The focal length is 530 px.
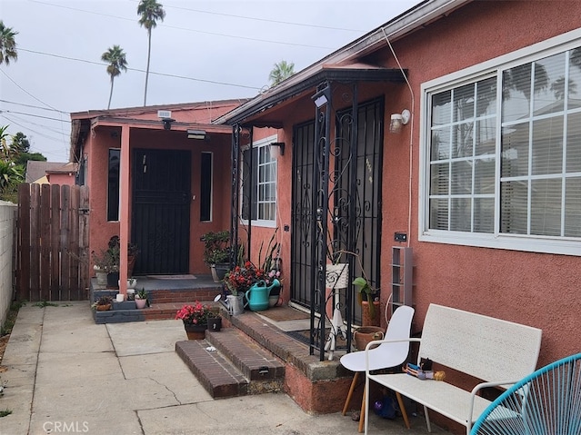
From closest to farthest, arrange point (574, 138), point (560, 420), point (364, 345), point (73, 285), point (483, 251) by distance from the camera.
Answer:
point (560, 420), point (574, 138), point (483, 251), point (364, 345), point (73, 285)

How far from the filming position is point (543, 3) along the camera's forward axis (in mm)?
3368

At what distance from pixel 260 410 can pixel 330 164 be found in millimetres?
2862

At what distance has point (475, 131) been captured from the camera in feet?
13.1

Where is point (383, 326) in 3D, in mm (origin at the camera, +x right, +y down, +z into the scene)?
(862, 1014, 4937)

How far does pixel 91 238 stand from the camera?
31.2 ft

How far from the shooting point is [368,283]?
527cm

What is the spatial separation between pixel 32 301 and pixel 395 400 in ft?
23.7

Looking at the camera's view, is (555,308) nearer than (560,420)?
No

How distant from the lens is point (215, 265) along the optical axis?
30.9 feet

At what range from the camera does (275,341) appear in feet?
17.3

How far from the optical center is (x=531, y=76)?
11.5 feet

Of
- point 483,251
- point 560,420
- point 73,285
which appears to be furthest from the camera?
point 73,285

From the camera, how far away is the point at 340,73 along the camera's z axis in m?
4.55

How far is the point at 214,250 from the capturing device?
9.99m

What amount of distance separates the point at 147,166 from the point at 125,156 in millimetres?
1931

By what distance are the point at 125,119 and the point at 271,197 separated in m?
2.52

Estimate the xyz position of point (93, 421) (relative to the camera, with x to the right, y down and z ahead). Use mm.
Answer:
(-1538, 1594, 4142)

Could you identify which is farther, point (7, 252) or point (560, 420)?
point (7, 252)

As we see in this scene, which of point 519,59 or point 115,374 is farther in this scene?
point 115,374

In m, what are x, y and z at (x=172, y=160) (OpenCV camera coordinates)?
(-2.27, -1.10, 10.21)

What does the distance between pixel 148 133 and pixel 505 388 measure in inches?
319

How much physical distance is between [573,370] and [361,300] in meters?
2.54
